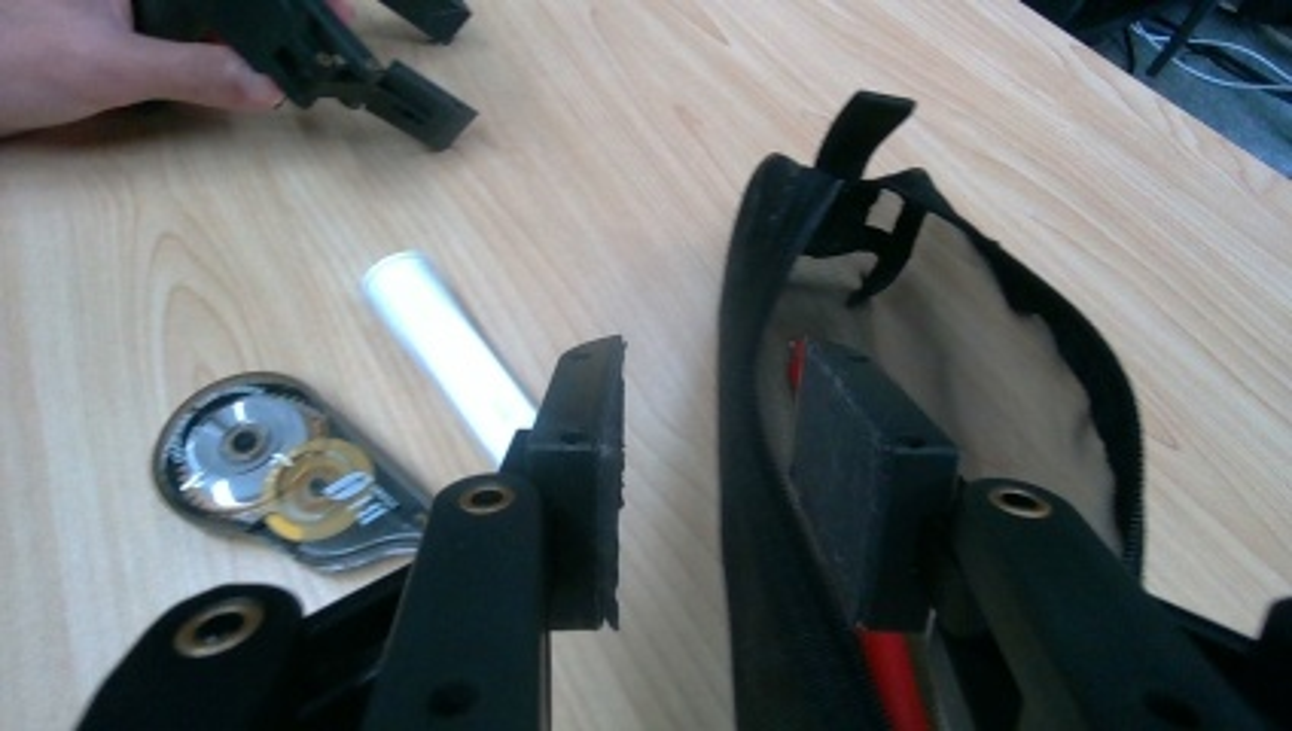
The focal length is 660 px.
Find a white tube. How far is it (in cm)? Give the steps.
Position in the image: (409, 296)
Edges: (427, 370), (476, 334)
Apparent span = sqrt((476 - 427)^2 + (370 - 334)^2) = 61 px
Physical span: about 1.9 cm
Distance = focal length * physical span / apparent span = 660 * 1.9 / 61 = 20.6 cm
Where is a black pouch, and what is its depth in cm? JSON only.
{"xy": [863, 269], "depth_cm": 25.6}
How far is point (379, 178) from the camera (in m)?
0.276
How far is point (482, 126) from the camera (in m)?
0.299
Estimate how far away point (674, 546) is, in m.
0.201
